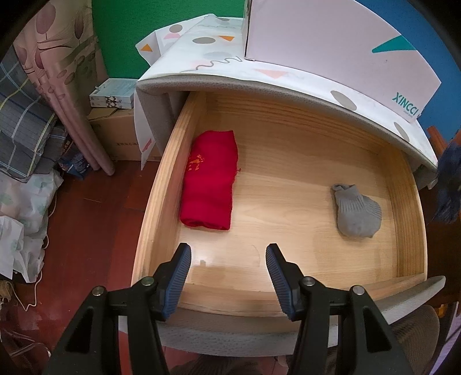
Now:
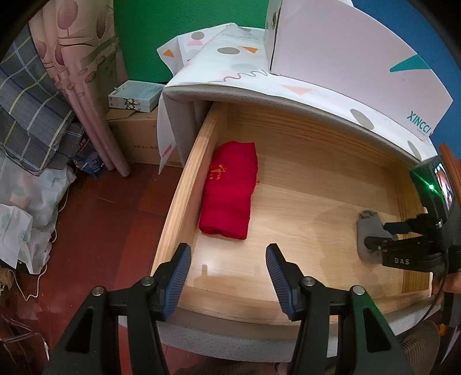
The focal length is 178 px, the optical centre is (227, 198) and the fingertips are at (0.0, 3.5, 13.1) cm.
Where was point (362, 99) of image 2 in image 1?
[343, 81]
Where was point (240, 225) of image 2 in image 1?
[222, 215]
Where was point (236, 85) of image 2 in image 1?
[207, 73]
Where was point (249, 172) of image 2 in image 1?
[229, 161]
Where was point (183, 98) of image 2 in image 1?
[155, 91]
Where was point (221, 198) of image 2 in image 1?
[201, 189]
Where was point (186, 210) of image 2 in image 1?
[164, 203]
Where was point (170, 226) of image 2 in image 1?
[148, 221]
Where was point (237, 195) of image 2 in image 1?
[217, 186]
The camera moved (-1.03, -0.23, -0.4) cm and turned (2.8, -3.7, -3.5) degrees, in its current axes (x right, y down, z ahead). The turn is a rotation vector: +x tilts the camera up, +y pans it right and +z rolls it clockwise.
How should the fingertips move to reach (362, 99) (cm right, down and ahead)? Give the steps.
Same point in image 1: (343, 81)
Lens distortion: too large to triangulate
Estimated depth: about 14.8 cm
Right of the camera: about 16.9 cm
Down from the camera: about -12.4 cm
From the fingertips = (right, down, depth) - fingertips = (16.9, -12.4, 14.8) - (0.0, 3.5, 13.1) = (16.9, -15.9, 1.7) cm
Between the fingers? no
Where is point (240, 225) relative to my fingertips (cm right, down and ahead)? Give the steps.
Same point in image 1: (222, 215)
Lens distortion: small
Without the rotation = (222, 215) rotated by (-2.8, 3.7, 3.5) degrees = (232, 224)
Shift in x = 232 - 240 = -8 px, too small to triangulate
Estimated depth: about 20.1 cm
Right of the camera = (x - centre x) * depth / focal length = (240 - 227) * 20.1 / 178 = 1.5 cm
Down from the camera = (y - centre y) * depth / focal length = (225 - 198) * 20.1 / 178 = 3.0 cm
From the fingertips = (right, down, depth) - fingertips = (1.5, 3.0, 20.1) - (0.0, 3.5, 13.1) = (1.5, -0.5, 7.0) cm
Between the fingers? no
